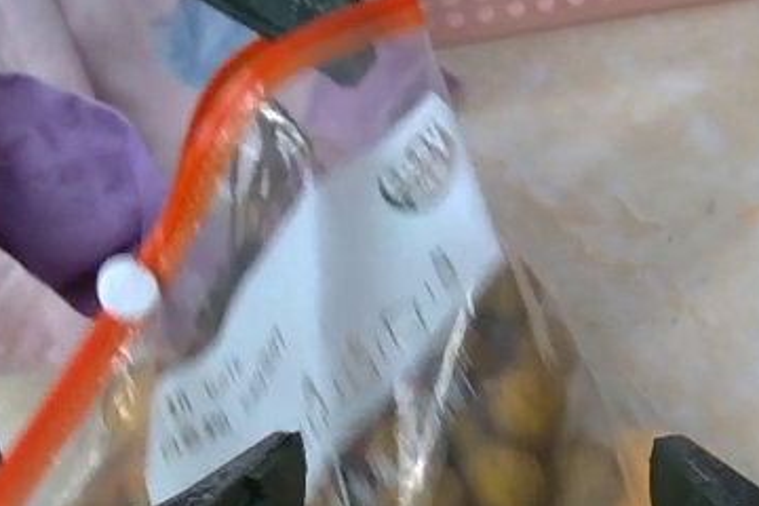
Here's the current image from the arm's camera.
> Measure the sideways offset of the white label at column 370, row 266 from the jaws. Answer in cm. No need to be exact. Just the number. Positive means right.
-3
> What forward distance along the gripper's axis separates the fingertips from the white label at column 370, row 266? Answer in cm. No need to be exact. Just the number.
7
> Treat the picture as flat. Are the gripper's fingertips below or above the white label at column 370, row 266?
below
